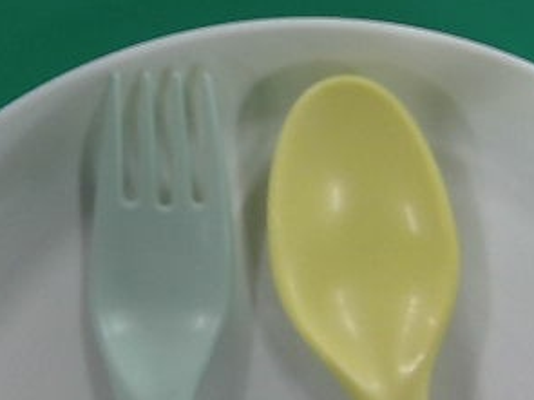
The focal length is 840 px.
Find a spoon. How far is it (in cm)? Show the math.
Position in the image: (362, 232)
Opposite edges: (293, 324), (450, 314)
Span in pixels = sqrt((450 - 293)^2 + (324 - 314)^2) = 157 px
Physical span ≈ 2.7 cm
Distance from the camera = focal length * physical span / span in pixels = 840 * 2.7 / 157 = 14.4 cm
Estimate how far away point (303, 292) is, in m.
0.143
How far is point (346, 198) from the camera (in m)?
0.147
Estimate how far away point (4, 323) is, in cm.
14.9
